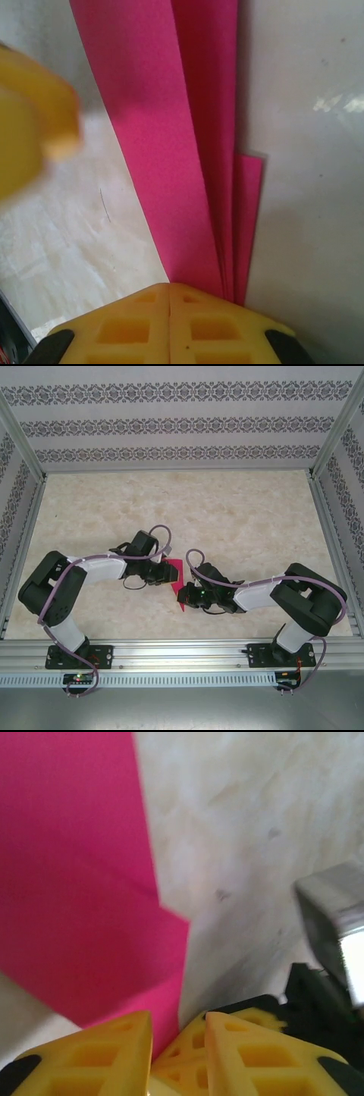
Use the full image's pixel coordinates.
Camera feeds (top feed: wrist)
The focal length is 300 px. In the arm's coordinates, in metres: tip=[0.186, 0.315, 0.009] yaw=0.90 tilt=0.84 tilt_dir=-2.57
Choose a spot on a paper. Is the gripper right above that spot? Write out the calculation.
Paper: at (170, 136)
Going straight down, the gripper lands at: (172, 297)
Offset right in the picture: about 0.006 m
Offset up in the picture: about 0.051 m
Picture right, in the arm's axes = (cos(yaw), sin(yaw)) = (cos(0.90), sin(0.90)) = (0.622, 0.783)
Picture up, in the arm's axes = (-sin(yaw), cos(yaw)) = (-0.783, 0.622)
Move = offset right * picture right + offset up * picture up = 0.006 * (0.622, 0.783) + 0.051 * (-0.783, 0.622) = (-0.036, 0.036) m
New position = tip + move = (0.186, 0.315) + (-0.036, 0.036) = (0.150, 0.351) m
Distance to move = sqrt((-0.036)^2 + 0.036^2) = 0.051 m
Lined up (within 0.02 m)? 0.051 >= 0.02, so no
